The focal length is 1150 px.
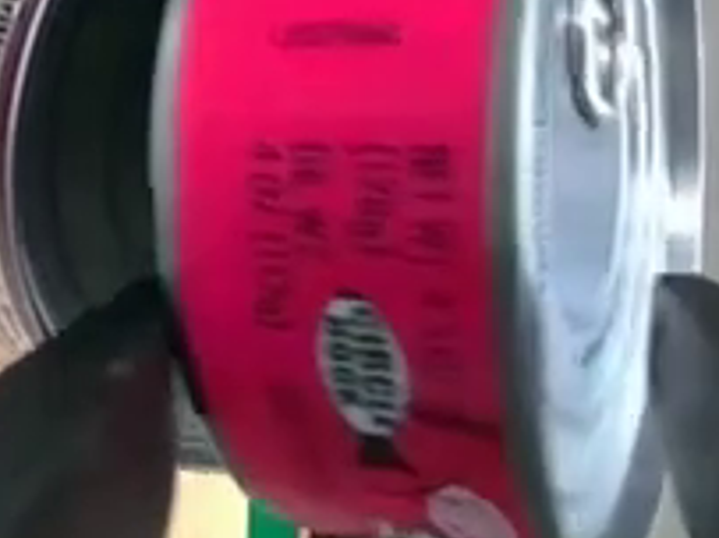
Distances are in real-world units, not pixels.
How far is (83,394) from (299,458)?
30 millimetres

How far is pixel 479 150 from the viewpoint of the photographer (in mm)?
88

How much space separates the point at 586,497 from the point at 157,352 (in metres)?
0.04

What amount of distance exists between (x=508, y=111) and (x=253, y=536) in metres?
0.24

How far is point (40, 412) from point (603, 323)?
5.7cm

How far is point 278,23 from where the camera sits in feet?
0.31

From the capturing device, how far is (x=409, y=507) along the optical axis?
105 millimetres

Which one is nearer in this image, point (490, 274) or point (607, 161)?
point (490, 274)

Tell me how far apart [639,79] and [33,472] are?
0.275 ft

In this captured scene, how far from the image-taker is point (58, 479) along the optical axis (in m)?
0.07

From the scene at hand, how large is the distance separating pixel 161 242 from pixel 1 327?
0.127ft

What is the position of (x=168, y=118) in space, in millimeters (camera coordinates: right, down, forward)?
(-17, -13, 98)

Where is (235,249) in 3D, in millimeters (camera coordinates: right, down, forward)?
(-11, -2, 98)

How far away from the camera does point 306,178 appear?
93 millimetres

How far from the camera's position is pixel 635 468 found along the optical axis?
0.12m

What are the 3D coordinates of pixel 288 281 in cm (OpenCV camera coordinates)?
(-0.6, 0.1, 9.7)

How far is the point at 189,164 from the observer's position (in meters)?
0.10

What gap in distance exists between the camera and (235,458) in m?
0.11

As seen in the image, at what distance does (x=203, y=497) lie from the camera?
0.24m
